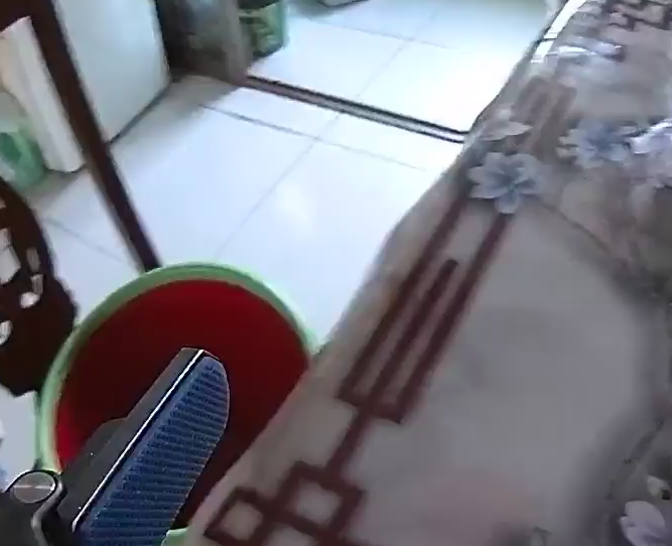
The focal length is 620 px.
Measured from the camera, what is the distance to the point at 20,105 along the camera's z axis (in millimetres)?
1529

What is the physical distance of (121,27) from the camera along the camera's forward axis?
63.31 inches

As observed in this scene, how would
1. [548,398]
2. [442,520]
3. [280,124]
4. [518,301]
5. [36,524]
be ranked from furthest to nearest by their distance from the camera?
1. [280,124]
2. [518,301]
3. [548,398]
4. [442,520]
5. [36,524]

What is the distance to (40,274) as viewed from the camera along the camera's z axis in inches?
22.76

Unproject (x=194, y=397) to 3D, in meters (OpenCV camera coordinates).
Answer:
(-0.026, 0.023, 0.110)

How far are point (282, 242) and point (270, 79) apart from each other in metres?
0.692

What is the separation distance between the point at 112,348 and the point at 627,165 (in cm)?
46.0

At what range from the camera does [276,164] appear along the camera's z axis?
1.609 m

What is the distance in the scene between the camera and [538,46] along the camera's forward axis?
22.10 inches

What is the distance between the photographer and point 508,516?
0.293 meters

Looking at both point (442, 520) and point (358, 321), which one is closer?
point (442, 520)

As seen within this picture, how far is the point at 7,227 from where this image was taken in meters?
0.535

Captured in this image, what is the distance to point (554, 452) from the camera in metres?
0.310

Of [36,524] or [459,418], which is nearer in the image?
[36,524]

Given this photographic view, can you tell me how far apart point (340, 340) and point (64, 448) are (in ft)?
0.844

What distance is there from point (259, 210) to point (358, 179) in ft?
0.851

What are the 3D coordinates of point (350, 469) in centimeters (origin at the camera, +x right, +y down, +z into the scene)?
(0.4, 10.5, 32.1)

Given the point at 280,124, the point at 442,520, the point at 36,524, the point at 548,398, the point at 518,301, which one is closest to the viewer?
the point at 36,524

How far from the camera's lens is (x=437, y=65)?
1.845 m

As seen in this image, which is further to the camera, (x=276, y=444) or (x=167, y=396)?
(x=276, y=444)

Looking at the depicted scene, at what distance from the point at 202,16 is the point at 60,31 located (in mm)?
1386

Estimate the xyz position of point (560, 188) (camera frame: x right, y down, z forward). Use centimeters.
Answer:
(16.6, -6.1, 43.4)

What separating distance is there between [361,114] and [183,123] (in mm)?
532
